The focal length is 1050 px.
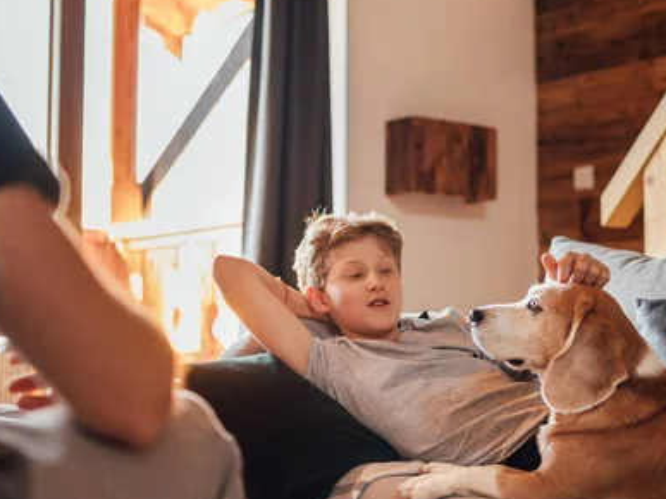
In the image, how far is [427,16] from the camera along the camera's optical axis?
4.56 metres

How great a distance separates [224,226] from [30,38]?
1.26 meters

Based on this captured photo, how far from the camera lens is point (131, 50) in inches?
206

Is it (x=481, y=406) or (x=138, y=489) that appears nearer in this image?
(x=138, y=489)

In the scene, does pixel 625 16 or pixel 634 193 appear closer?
pixel 634 193

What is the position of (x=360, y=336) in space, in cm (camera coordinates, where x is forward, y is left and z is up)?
(221, -6, -18)

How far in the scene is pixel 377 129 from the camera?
4377 mm

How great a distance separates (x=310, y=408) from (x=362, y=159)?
8.07 feet

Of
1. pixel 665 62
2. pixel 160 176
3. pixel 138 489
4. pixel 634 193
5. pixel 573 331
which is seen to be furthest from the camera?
pixel 160 176

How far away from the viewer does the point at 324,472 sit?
1895 mm

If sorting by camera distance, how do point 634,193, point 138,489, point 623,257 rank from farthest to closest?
point 634,193 > point 623,257 > point 138,489

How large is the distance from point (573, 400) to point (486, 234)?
3.01 metres

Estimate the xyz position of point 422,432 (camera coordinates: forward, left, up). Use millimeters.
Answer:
(1933, -164, -336)

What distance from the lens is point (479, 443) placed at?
192cm

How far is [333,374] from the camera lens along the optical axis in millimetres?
2027

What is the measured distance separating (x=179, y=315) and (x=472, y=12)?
2.00m

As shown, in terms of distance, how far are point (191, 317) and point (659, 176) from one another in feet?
8.19

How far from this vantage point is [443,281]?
4.52 meters

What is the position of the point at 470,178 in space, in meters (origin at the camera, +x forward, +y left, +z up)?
(4.48, -0.59, 0.30)

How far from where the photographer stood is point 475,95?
15.4 ft

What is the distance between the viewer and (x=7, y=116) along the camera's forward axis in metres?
0.68

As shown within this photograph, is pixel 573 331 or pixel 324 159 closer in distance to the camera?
pixel 573 331

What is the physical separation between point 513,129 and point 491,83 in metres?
0.24
